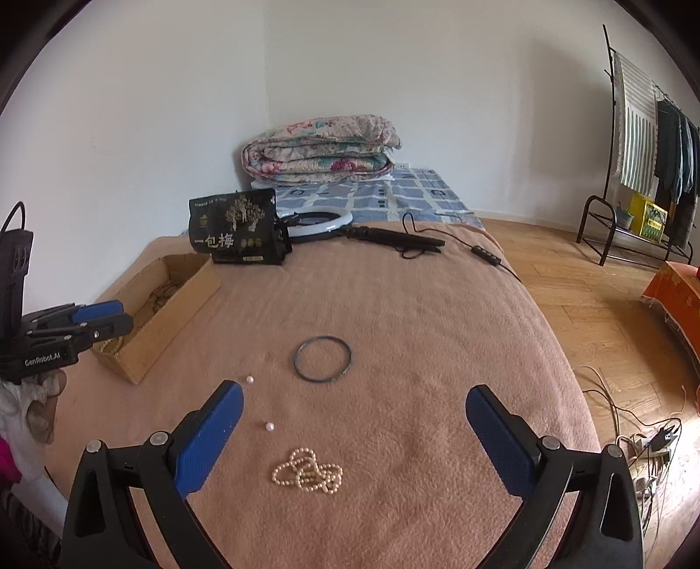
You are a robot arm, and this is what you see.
The 3D distance between point 303,504 and point 361,101 comes to 177.8 cm.
The range from the camera to point 303,504 is 18.6 cm.
The photo places point 361,101 at a depth of 128.5 cm.
The estimated depth of point 488,270 from the camera is 47.1 cm.
Along the camera's viewing axis, point 509,192 is 150.0 cm out.
